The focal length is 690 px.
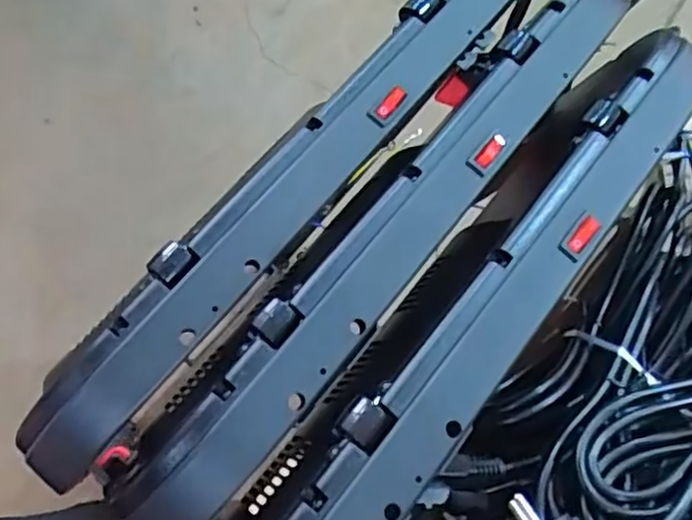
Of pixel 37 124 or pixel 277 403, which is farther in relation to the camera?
pixel 37 124

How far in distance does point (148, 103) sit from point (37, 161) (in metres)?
0.285

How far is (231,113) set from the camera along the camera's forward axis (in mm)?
1579

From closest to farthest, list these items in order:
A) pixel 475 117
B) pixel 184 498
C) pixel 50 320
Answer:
1. pixel 184 498
2. pixel 475 117
3. pixel 50 320

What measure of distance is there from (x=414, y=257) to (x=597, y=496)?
0.500 ft

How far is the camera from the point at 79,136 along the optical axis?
59.68 inches

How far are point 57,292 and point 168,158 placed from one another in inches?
15.34

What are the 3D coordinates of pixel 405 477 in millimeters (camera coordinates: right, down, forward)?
(27, 104, 350)

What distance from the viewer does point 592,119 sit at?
1.409 feet

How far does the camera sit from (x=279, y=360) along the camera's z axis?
358mm

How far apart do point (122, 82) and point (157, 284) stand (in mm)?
1298

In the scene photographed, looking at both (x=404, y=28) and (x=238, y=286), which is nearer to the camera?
(x=238, y=286)

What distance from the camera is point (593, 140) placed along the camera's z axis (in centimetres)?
42.6

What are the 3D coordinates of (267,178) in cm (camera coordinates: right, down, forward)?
(-4.6, -4.7, 39.0)

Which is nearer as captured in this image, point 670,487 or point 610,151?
point 670,487

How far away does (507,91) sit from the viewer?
42.7 cm

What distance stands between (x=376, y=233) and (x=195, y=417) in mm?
137

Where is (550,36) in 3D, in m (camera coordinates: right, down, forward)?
(0.126, -0.140, 0.440)

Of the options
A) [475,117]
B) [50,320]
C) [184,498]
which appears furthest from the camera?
[50,320]

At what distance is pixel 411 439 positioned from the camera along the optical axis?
1.169 feet

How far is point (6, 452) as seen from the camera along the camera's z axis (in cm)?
130.1

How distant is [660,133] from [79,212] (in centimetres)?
135.5

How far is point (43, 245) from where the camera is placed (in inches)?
58.97
